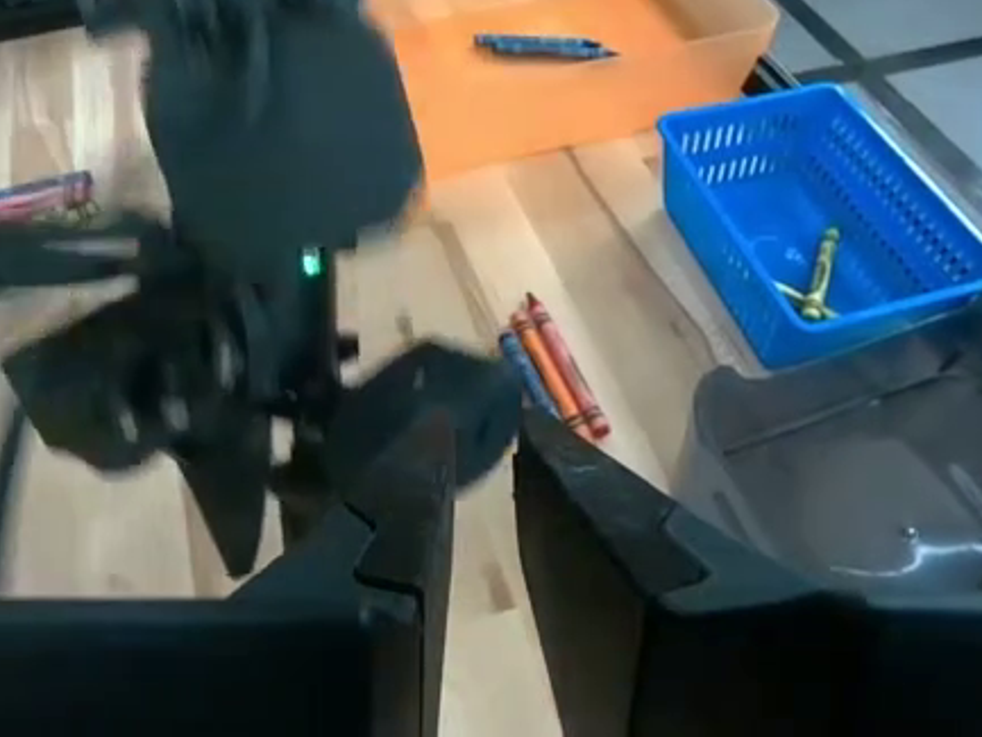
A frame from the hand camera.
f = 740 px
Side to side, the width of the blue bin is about 119 mm.
